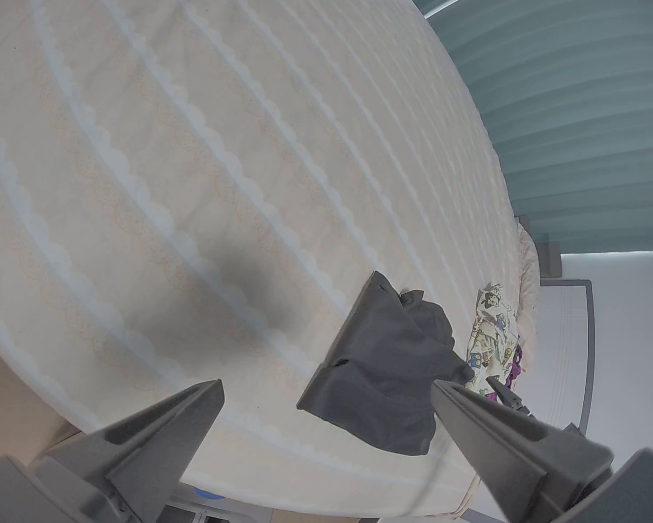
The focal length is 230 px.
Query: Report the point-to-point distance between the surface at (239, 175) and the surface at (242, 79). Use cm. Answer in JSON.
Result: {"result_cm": 11.3}
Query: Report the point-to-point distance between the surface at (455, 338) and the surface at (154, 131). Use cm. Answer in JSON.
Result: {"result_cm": 58.2}
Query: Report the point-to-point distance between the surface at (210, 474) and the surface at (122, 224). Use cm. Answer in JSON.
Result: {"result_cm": 22.3}
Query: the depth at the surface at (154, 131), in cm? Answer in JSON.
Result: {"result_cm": 14.6}
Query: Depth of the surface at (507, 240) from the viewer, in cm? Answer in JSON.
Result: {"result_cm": 84.4}
